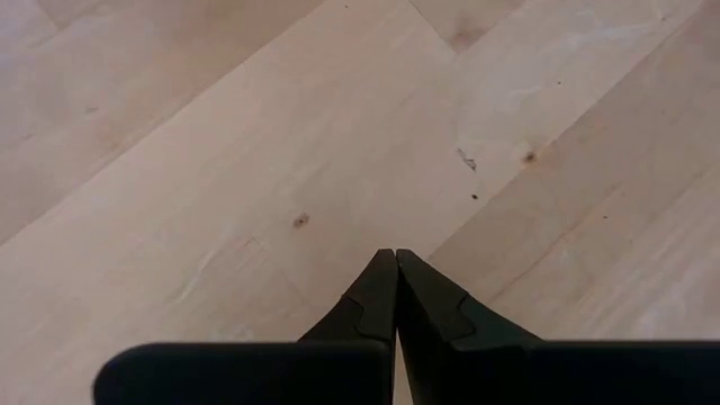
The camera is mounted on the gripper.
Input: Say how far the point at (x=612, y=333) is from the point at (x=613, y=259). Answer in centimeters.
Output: 2.6
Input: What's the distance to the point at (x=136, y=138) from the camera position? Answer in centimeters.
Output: 12.2
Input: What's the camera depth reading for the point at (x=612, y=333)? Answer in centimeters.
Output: 12.8
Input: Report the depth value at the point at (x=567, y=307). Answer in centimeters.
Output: 12.8
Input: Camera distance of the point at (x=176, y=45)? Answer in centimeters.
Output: 12.6
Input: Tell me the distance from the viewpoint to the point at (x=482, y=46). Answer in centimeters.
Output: 13.6
